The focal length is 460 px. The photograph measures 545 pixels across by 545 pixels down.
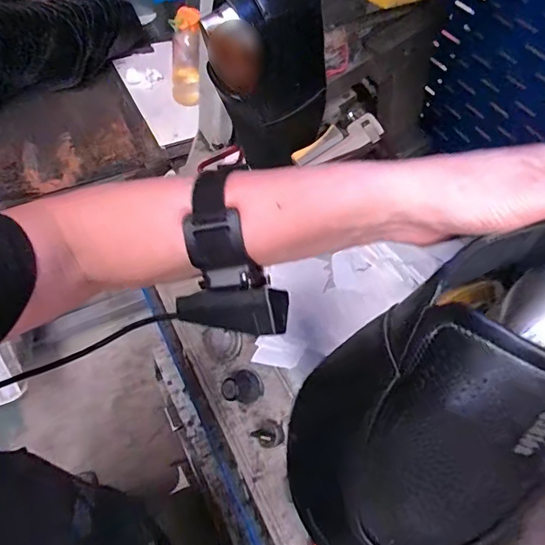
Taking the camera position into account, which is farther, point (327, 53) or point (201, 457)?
point (201, 457)

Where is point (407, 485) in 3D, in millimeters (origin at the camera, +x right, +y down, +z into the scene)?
(70, 110, 267)

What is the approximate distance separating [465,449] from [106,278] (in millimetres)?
223

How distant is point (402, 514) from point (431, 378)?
0.265ft

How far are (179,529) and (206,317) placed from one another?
42.88 inches

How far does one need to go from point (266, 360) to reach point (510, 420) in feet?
1.21

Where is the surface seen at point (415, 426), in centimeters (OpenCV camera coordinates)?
(7.3, 7.7, 25.6)

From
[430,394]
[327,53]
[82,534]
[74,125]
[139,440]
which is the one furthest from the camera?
[139,440]

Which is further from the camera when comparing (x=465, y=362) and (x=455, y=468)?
(x=455, y=468)

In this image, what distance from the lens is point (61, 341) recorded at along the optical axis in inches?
53.39

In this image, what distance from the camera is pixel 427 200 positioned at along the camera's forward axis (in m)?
0.24

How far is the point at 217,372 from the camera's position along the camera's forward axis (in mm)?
619

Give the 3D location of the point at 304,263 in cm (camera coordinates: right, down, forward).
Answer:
(4.2, -1.5, 63.7)

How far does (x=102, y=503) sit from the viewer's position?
0.40m

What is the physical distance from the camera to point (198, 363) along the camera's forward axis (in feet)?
2.08

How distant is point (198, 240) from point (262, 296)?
0.05 metres

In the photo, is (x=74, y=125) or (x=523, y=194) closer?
(x=523, y=194)

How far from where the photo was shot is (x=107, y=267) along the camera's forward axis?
287 millimetres

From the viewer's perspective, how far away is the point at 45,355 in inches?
52.66

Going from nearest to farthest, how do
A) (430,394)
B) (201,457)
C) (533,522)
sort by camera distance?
(430,394) < (533,522) < (201,457)

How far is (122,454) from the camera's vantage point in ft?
4.18

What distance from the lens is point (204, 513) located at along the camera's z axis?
121.5 centimetres

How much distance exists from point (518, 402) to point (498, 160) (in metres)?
0.11
